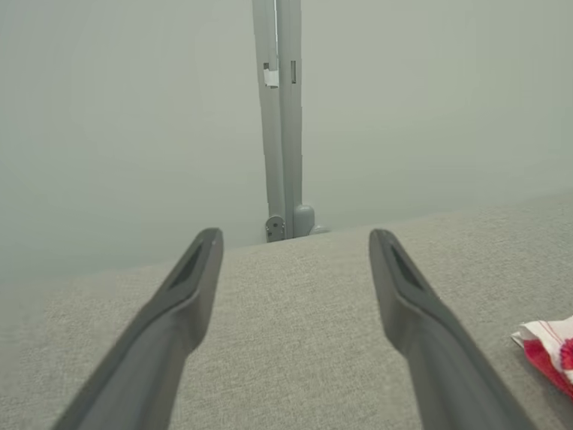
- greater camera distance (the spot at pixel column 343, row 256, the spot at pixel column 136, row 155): The spot at pixel column 136, row 155.
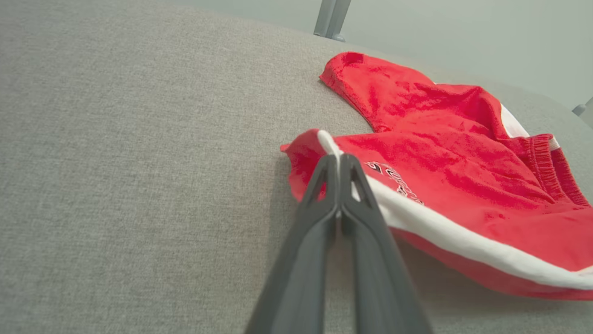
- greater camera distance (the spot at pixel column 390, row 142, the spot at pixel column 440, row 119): The spot at pixel column 440, row 119.
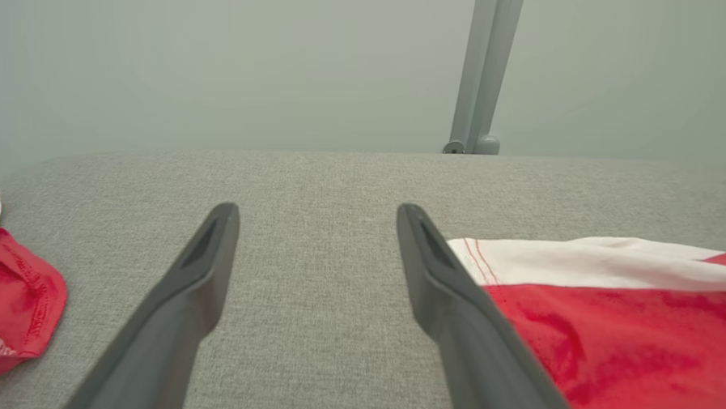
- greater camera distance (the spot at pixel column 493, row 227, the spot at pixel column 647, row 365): The spot at pixel column 493, row 227.
